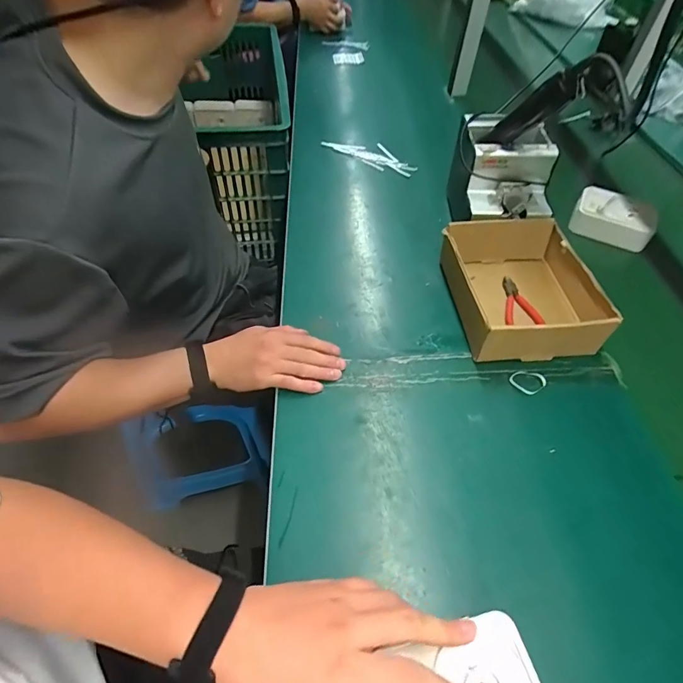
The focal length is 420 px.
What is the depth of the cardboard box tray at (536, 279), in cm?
59.8
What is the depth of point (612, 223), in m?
0.72
